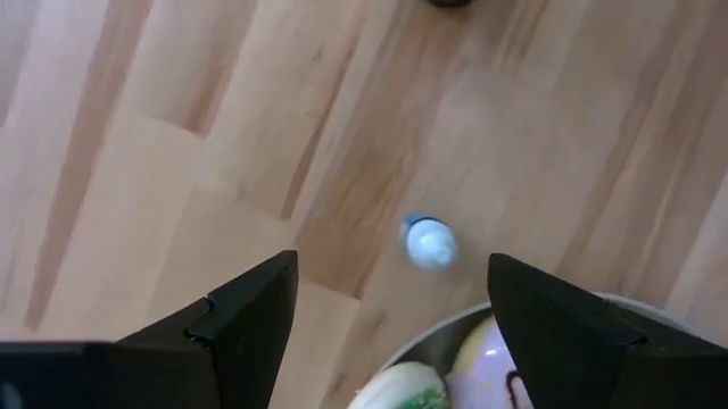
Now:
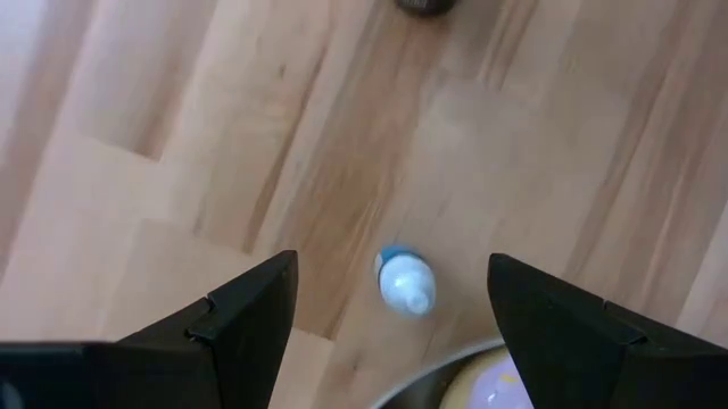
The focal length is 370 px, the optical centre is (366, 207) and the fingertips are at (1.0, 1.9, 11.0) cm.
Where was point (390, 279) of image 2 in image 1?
[415, 240]
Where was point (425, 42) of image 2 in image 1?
[447, 32]
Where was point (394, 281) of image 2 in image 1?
[420, 237]
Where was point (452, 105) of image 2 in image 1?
[470, 89]
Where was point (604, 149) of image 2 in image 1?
[608, 134]
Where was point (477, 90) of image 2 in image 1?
[493, 76]
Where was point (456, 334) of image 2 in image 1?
[473, 290]
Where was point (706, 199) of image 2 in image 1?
[702, 181]
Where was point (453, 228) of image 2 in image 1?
[470, 199]
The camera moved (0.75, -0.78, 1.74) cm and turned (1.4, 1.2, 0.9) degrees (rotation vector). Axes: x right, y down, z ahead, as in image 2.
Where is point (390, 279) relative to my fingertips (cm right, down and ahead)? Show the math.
Match in image 1: (415, 240)
Lens distortion: small
Without the rotation = (415, 240) rotated by (-1.4, -1.2, -0.9) degrees = (408, 248)
Disparity in y = 248 - 279 = -31 px
Pixels from centre = 248 - 207 = 41 px
Depth = (focal length * move down - pixels from centre * move ahead) / disparity = (370 * (-0.78) - 41 * 1.74) / (-31) = (-288.6 - 71.34) / (-31) = -359.94 / (-31) = 11.6 cm
Right of the camera = (x - centre x) * depth / focal length = (390 - 366) * 11.6 / 370 = 0.8 cm
Down from the camera = (y - centre y) * depth / focal length = (279 - 207) * 11.6 / 370 = 2.3 cm
From the fingertips = (right, down, depth) - fingertips = (0.8, 2.3, 11.6) - (1.0, 1.9, 11.0) = (-0.2, 0.4, 0.6) cm
Between the fingers? yes
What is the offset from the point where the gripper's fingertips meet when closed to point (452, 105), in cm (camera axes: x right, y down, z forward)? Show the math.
Match in image 1: (470, 89)
Lens distortion: small
Without the rotation = (470, 89) rotated by (-1.4, -1.2, -0.9) degrees = (459, 98)
Disparity in x = 459 - 452 = 7 px, too small to triangulate
Depth by eye ≈ 14.7 cm
Right of the camera = (x - centre x) * depth / focal length = (452 - 366) * 14.7 / 370 = 3.4 cm
Down from the camera = (y - centre y) * depth / focal length = (105 - 207) * 14.7 / 370 = -4.1 cm
From the fingertips = (right, down, depth) - fingertips = (3.4, -4.1, 14.7) - (1.0, 1.9, 11.0) = (2.4, -6.0, 3.7) cm
Between the fingers? no
